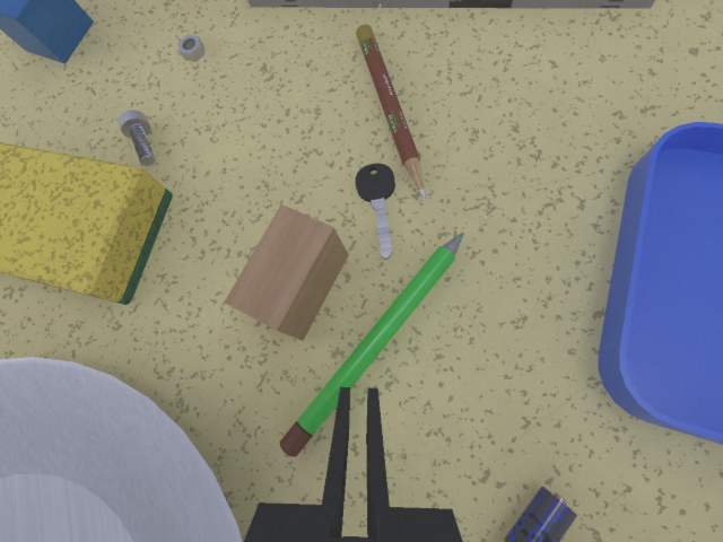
**distance from camera to the block located at <289, 272>?**
Approximately 0.163 meters.

**Camera-to-pencil located at <391, 105> range?**
Approximately 0.210 meters.

**Has the bolt located at <139, 133> got more than 0.4 meters of space between it and the camera? Yes or no?**
No.

**Can you estimate how far the block located at <289, 272> is from the bolt located at <139, 133>?**
Approximately 0.136 meters.

**Determine whether the nut located at <191, 47> is positioned farther from the camera than the spot at <415, 368>. Yes or no?**
Yes.

**Of the two, the sponge located at <77, 221> and the cube located at <45, 26>, which one is farther back?**
The cube.

